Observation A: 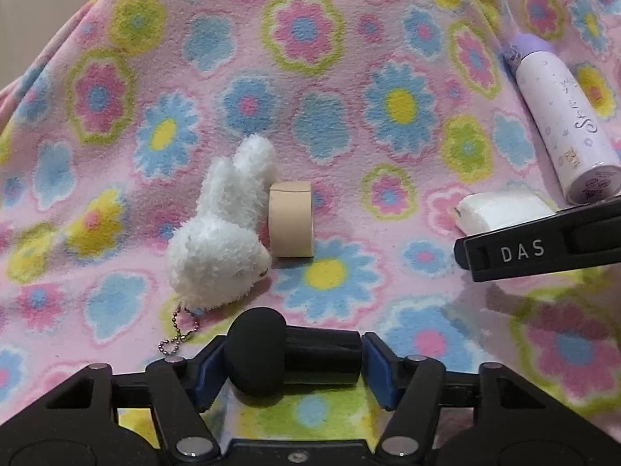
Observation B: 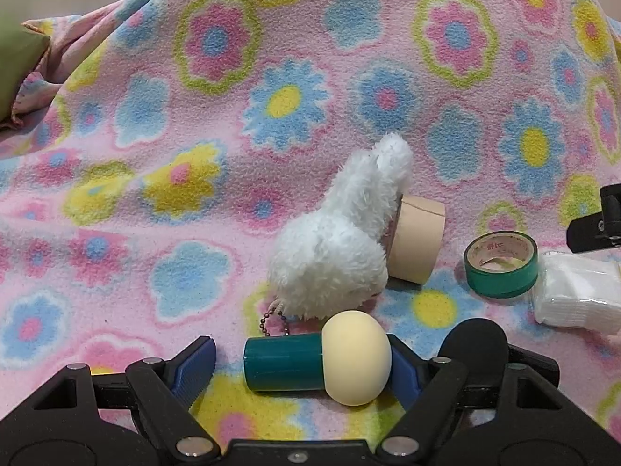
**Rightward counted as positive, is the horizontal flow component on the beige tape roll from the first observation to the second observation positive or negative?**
positive

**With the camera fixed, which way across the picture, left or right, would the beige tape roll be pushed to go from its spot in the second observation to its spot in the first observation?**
left

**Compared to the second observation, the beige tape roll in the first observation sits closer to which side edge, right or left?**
left

